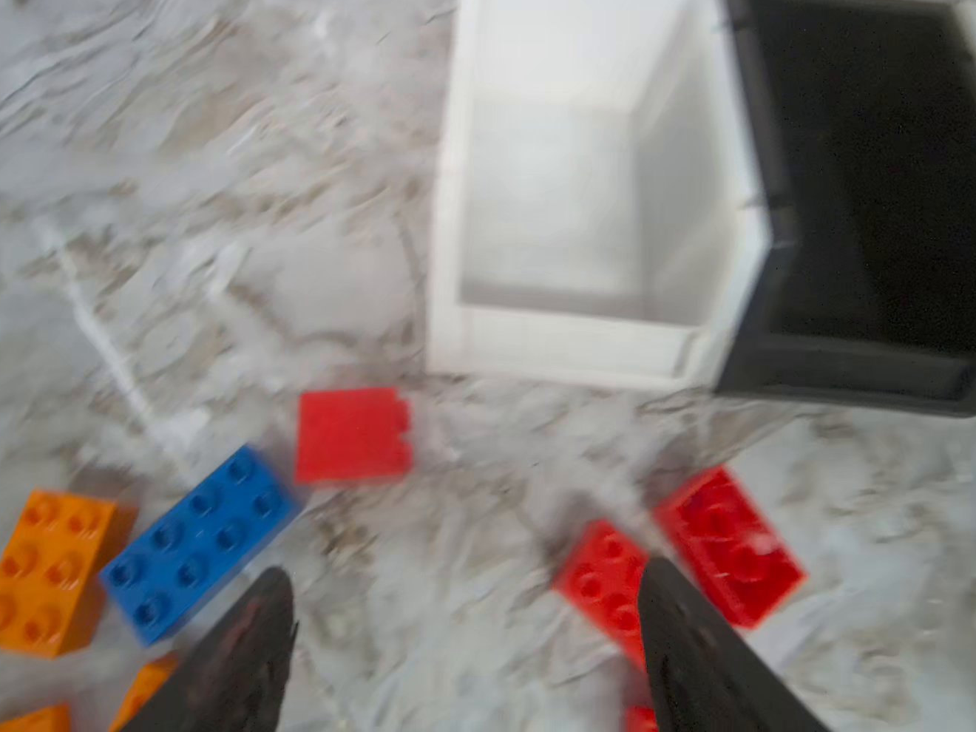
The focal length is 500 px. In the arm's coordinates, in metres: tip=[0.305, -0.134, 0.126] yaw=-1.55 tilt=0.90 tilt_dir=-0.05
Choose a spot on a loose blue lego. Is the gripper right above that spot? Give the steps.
Loose blue lego: pixel (203, 540)
Going straight down, the gripper lands at: (434, 577)
Offset right in the image ≈ -0.088 m
Offset up in the image ≈ 0.013 m
Image right, in the arm's axes = (cos(yaw), sin(yaw)) = (cos(-1.55), sin(-1.55)) = (0.021, -1.000)
Image up, in the arm's axes = (-sin(yaw), cos(yaw)) = (1.000, 0.021)
Move = offset right × image right + offset up × image up = -0.088 × (0.021, -1.000) + 0.013 × (1.000, 0.021) = (0.011, 0.088) m
New position = tip + move = (0.305, -0.134) + (0.011, 0.088) = (0.316, -0.046) m
Length of the move = √(0.011² + 0.088²) = 0.089 m
Lined up (within 0.02 m)? 0.089 ≥ 0.02, so no
